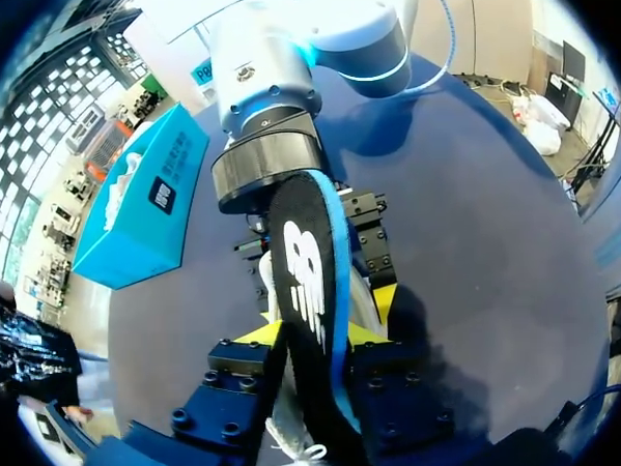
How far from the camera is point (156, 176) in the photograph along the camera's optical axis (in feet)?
0.99

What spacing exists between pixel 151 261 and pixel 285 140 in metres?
0.32

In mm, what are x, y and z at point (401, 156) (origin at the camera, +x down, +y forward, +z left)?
(-107, 276, -127)

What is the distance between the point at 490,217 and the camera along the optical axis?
195mm

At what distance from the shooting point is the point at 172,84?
1.55m

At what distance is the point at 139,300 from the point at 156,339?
0.350 ft

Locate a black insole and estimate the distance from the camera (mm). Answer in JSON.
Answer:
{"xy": [306, 265], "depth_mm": 87}

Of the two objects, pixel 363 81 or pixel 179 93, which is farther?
pixel 179 93

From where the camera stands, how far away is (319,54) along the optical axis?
170 millimetres

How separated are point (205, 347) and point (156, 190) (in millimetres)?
260

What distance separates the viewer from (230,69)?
142 mm

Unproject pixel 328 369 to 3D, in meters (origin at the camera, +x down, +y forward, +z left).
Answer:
(0.056, 0.077, -0.007)

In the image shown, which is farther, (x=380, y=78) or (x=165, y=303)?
(x=165, y=303)

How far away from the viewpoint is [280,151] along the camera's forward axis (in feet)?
0.34

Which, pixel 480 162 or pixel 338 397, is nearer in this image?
pixel 338 397

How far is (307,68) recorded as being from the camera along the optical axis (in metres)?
0.16

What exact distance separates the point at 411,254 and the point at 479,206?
0.369 ft

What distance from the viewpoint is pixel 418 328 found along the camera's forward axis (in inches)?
6.98
